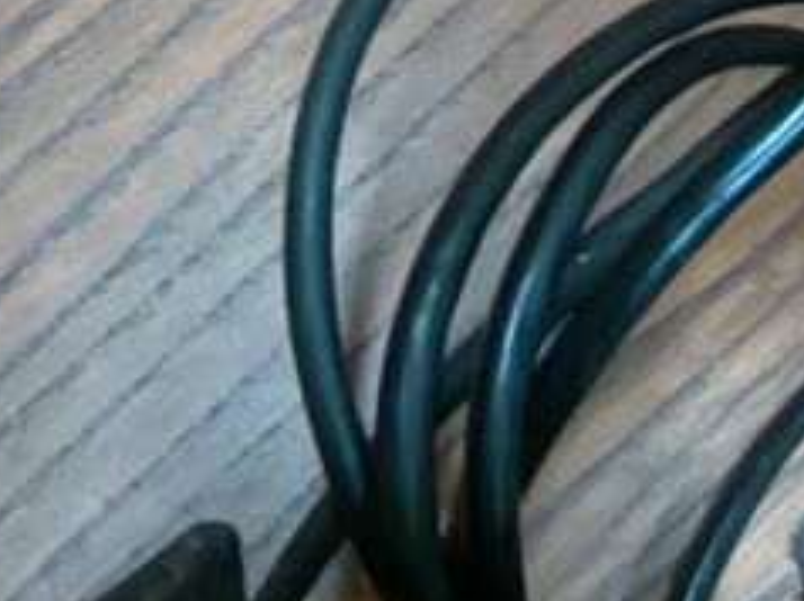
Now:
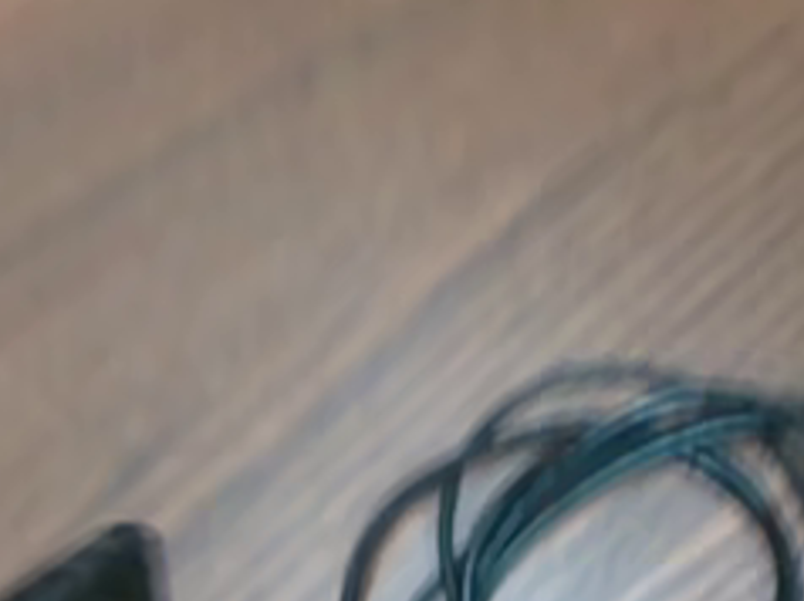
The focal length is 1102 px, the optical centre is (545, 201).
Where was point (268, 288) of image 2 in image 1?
out of view
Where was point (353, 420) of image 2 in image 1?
out of view
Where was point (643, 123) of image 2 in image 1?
out of view
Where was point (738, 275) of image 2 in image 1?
out of view
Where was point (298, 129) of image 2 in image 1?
out of view
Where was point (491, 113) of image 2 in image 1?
out of view
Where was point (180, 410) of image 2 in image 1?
out of view
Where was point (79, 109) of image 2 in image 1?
out of view
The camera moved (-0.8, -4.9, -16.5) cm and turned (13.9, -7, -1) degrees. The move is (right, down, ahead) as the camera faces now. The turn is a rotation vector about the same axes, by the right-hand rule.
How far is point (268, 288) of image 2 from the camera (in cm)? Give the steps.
In image 1: out of view, so can't triangulate
Depth by eye ≈ 34.9 cm
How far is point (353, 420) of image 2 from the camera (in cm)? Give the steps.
In image 1: out of view, so can't triangulate
Depth by eye ≈ 32.7 cm
